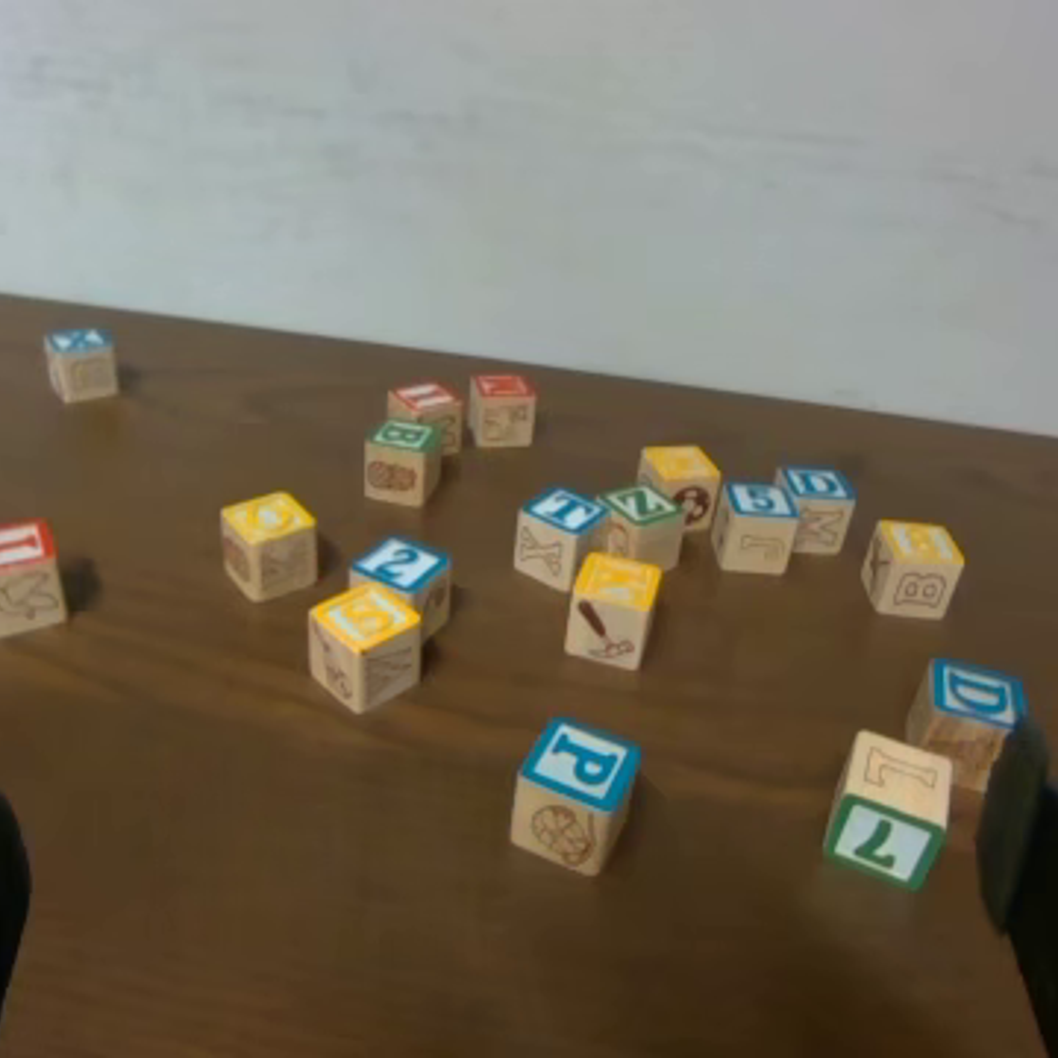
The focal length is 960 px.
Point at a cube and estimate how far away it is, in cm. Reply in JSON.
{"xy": [574, 792], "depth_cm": 27.6}
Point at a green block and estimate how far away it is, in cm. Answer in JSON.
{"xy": [880, 839], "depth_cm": 28.8}
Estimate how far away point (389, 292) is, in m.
0.586
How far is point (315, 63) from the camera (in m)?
0.519
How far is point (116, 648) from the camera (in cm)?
35.6
